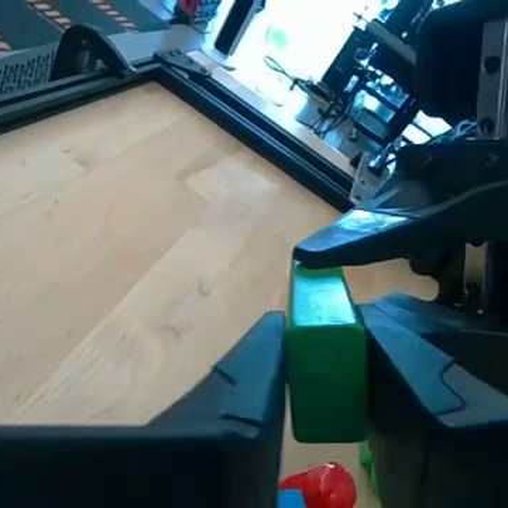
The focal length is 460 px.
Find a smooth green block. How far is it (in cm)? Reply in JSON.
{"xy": [326, 332], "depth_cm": 8.6}
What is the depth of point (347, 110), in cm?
376.4
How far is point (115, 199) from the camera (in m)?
0.373
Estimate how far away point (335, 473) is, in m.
0.252
